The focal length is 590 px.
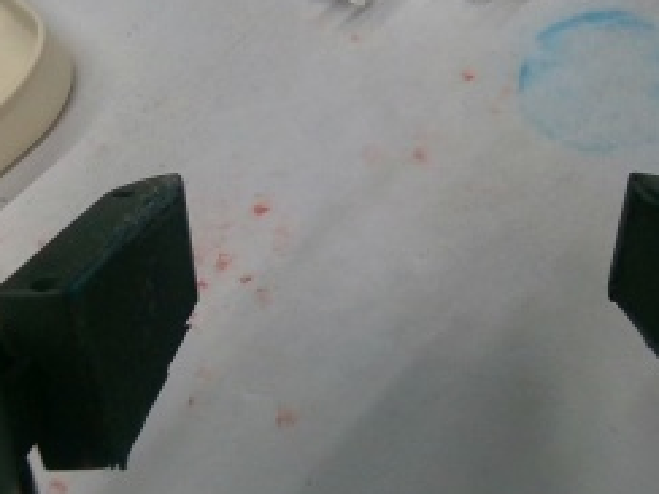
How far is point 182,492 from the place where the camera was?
0.431 feet

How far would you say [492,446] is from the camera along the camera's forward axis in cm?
11.5

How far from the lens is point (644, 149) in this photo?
136mm

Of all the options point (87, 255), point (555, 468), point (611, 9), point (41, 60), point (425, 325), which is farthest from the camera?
point (41, 60)

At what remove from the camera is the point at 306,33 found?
0.193 meters

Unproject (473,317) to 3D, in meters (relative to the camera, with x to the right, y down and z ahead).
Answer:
(0.033, 0.016, 0.129)

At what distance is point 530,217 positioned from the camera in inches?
5.39

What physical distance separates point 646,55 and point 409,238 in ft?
0.264

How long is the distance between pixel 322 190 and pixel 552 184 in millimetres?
60

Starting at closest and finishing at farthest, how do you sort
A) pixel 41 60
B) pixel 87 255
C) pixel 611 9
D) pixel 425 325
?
pixel 87 255 < pixel 425 325 < pixel 611 9 < pixel 41 60

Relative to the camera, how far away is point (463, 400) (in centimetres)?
12.2

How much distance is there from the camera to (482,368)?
0.124 m

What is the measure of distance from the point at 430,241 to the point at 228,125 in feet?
0.256

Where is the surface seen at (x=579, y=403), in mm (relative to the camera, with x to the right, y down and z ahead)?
(50, 32, 114)

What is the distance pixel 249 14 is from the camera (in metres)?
0.207

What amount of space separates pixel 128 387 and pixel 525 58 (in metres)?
0.134

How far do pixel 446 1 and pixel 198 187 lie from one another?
0.313 ft

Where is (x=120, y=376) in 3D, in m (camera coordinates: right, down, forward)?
(-0.028, 0.018, 0.082)

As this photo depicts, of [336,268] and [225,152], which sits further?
[225,152]

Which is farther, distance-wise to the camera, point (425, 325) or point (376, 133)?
point (376, 133)

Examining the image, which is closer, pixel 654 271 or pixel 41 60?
pixel 654 271

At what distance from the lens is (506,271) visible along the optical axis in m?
0.132

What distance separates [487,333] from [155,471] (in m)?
0.081
